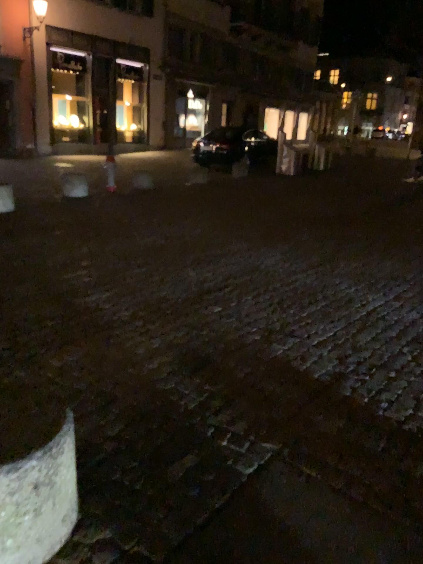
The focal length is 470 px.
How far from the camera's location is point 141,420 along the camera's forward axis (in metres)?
2.22

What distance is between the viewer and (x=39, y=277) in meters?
4.13

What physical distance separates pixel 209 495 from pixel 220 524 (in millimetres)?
138

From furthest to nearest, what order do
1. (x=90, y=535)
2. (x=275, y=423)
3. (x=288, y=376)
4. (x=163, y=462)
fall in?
(x=288, y=376) → (x=275, y=423) → (x=163, y=462) → (x=90, y=535)

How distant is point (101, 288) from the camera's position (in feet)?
12.9

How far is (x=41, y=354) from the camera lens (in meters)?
2.77

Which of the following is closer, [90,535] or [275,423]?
[90,535]

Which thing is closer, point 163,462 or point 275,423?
point 163,462

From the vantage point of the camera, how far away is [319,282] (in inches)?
170

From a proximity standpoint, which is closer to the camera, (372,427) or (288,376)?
(372,427)

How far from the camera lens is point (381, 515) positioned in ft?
5.75

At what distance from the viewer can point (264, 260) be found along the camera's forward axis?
16.1ft

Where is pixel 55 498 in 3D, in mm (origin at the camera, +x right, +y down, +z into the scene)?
(-497, 710, 1512)

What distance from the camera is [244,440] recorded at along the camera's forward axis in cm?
213

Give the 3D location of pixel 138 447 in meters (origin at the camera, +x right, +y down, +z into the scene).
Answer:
(-0.31, 0.74, 2.05)

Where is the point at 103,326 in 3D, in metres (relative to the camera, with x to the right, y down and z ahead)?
(-0.73, 0.34, 3.23)

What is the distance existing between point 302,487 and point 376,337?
162 centimetres

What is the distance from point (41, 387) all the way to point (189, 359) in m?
1.08

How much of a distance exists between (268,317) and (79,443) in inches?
71.1

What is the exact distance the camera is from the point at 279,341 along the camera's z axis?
3.12 metres

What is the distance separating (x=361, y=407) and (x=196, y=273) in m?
2.30

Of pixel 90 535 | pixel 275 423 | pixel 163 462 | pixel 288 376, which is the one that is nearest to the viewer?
pixel 90 535

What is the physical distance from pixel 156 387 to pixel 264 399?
1.88 ft
